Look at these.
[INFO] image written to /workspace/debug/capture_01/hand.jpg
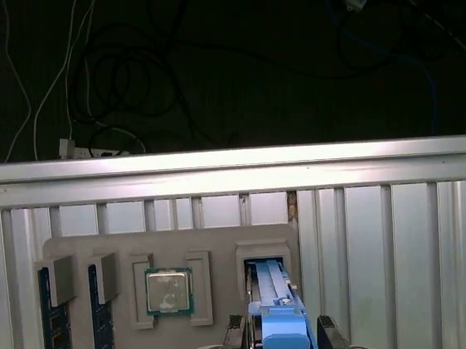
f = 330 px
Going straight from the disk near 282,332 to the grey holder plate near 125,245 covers 0.189m.
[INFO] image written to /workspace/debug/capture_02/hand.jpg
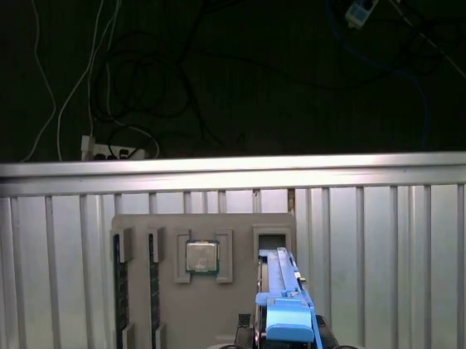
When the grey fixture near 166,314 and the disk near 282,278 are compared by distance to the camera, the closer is the disk.
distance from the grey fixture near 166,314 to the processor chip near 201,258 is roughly 0.081m
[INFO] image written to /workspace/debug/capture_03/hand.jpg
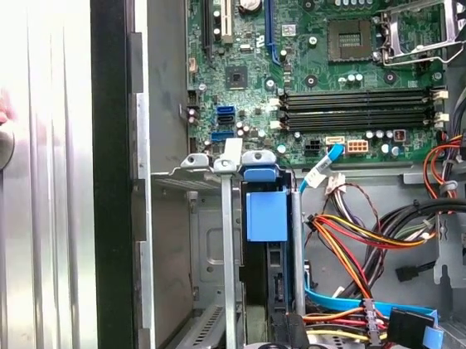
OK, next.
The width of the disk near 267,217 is 0.021m.
